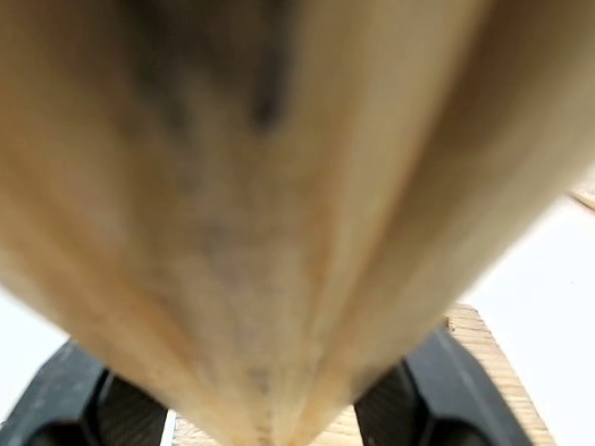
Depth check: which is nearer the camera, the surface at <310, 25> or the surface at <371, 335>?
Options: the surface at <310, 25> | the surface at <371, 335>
the surface at <310, 25>
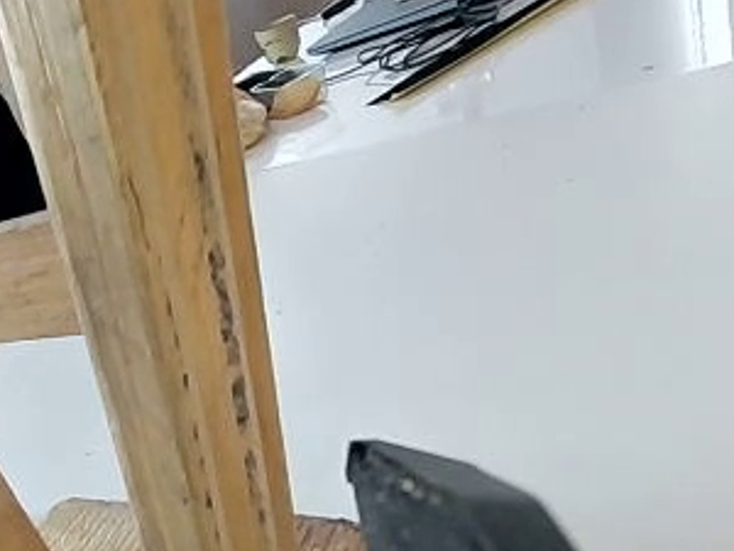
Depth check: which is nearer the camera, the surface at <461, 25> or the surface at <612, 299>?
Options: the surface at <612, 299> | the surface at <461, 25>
the surface at <612, 299>
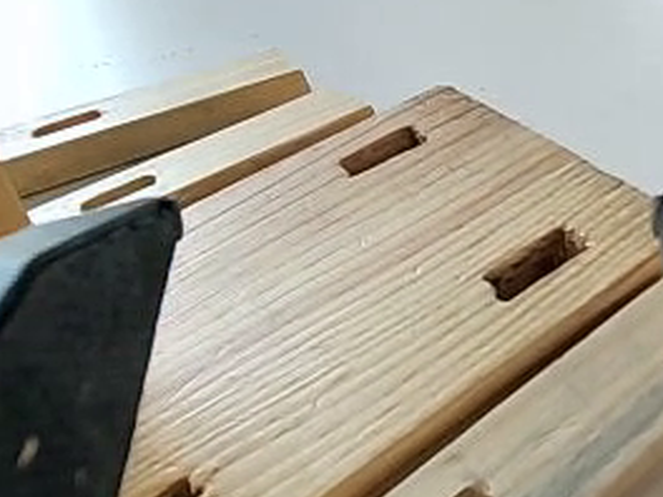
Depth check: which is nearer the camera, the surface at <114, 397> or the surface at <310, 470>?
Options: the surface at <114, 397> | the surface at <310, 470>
the surface at <114, 397>
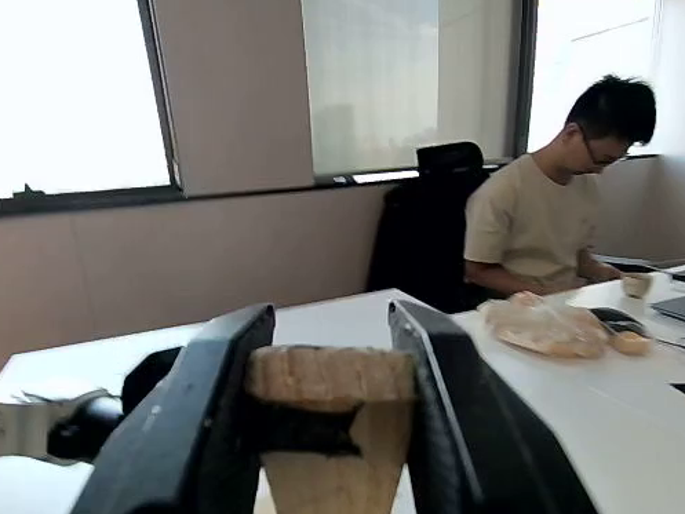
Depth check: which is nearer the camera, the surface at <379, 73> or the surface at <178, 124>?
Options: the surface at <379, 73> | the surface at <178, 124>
the surface at <178, 124>
